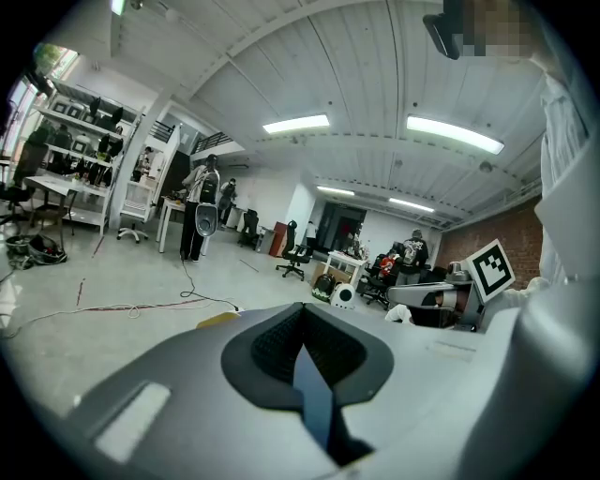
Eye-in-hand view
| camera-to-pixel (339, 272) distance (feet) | 7.8 |
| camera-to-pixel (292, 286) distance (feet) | 7.7 |
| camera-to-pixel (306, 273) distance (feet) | 11.0 |
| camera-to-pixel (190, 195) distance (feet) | 5.3 |
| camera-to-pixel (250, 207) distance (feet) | 14.9 |
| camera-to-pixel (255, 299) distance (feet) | 5.1 |
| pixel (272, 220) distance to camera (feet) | 13.7 |
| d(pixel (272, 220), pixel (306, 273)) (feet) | 6.2 |
